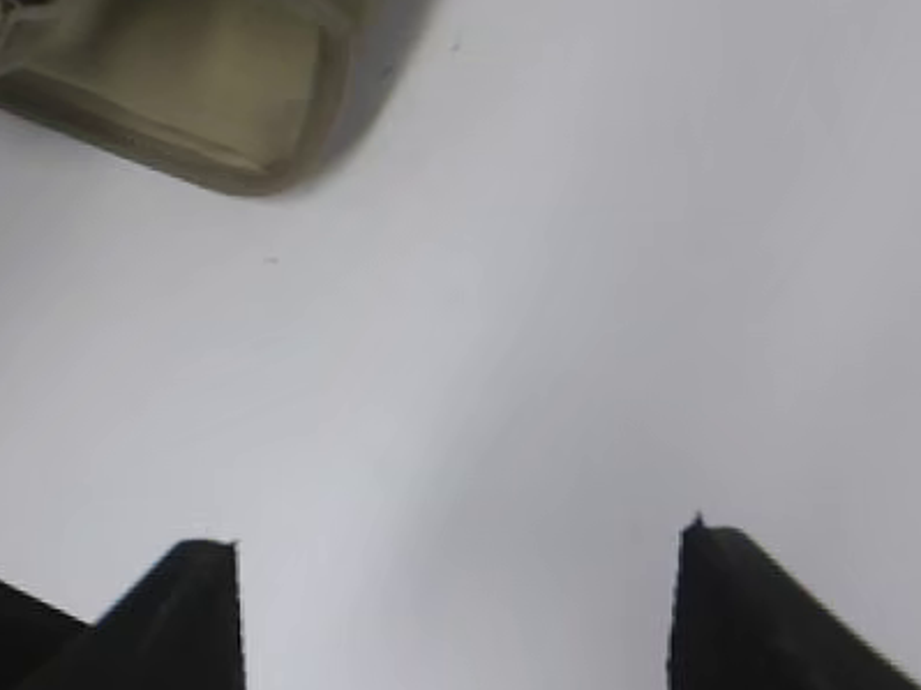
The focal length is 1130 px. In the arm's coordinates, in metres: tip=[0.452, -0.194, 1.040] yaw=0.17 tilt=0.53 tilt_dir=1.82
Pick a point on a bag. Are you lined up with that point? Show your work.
Bag: pixel (160, 17)
Spot straight below the gripper: (483, 539)
Offset right in the picture ≈ -0.100 m
Offset up in the picture ≈ 0.166 m
Picture right, in the arm's axes = (cos(yaw), sin(yaw)) = (cos(0.17), sin(0.17)) = (0.986, 0.169)
Picture up, in the arm's axes = (-sin(yaw), cos(yaw)) = (-0.169, 0.986)
Move = offset right · picture right + offset up · picture up = -0.100 · (0.986, 0.169) + 0.166 · (-0.169, 0.986) = (-0.127, 0.147) m
Goal = tip + move = (0.452, -0.194) + (-0.127, 0.147) = (0.325, -0.047) m
Distance to move = √((-0.127)² + 0.147²) = 0.194 m
Lined up (within 0.02 m)? 0.194 ≥ 0.02, so no
